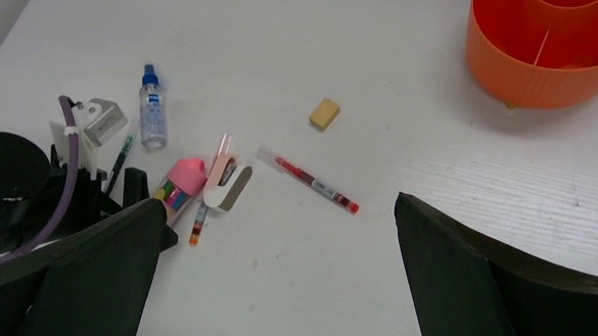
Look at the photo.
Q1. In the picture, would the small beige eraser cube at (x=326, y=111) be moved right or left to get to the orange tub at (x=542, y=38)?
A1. right

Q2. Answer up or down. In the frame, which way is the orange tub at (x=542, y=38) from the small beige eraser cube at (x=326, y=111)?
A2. up

